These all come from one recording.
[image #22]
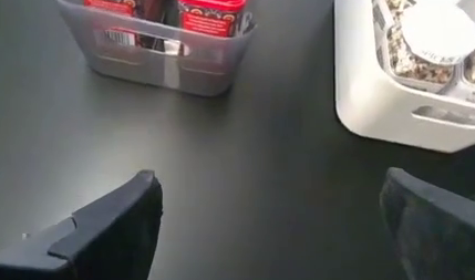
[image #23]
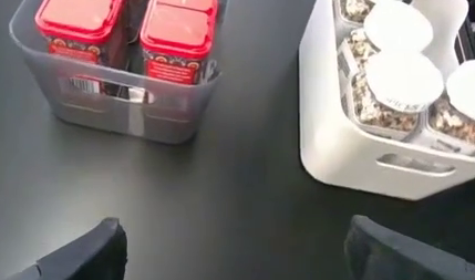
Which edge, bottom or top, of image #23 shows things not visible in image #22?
Top.
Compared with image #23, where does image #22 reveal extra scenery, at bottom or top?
Bottom.
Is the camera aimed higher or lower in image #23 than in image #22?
Higher.
